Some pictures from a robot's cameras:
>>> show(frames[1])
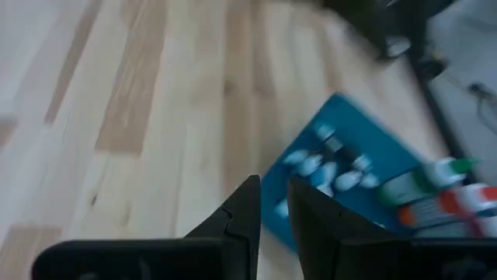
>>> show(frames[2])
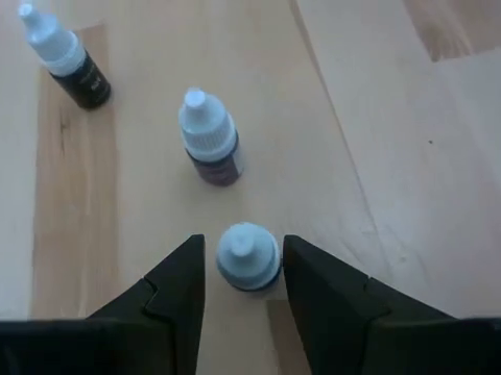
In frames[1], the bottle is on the right.
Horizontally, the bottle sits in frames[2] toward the left.
